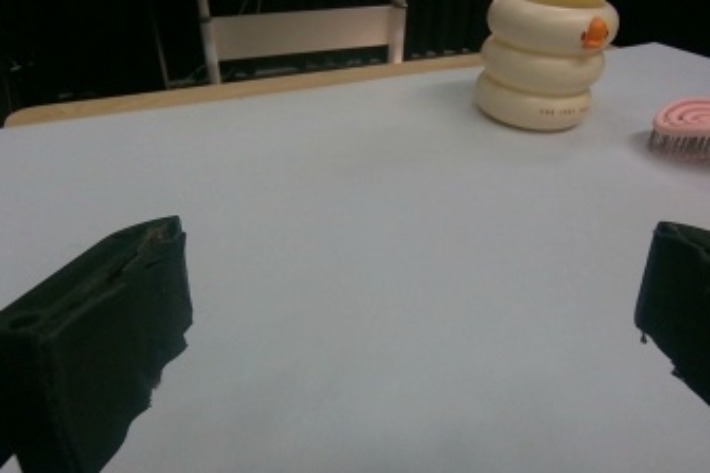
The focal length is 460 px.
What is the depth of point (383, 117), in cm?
40.7
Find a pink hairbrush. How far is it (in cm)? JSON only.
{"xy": [706, 129], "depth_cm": 34.9}
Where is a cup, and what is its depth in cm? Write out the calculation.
Position in the image: (552, 24)
Opposite edges: (482, 48), (602, 69)
Size in the image = √((602 − 482)² + (69 − 48)²) = 122 px
Actual size ≈ 9.9 cm
Distance from the camera = focal length × actual size ÷ size in the image = 460 × 9.9 ÷ 122 = 37.3 cm
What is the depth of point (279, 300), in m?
0.227
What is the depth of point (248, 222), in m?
0.277
